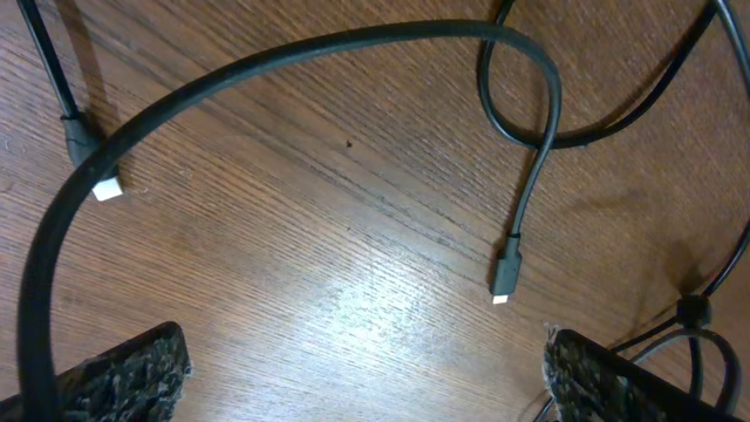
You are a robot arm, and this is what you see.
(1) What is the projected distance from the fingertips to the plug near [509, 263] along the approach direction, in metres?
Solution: 0.08 m along the approach axis.
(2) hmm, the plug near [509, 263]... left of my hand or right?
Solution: Right!
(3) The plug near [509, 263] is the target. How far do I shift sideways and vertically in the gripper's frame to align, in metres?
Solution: Go 0.06 m right and 0.03 m down.
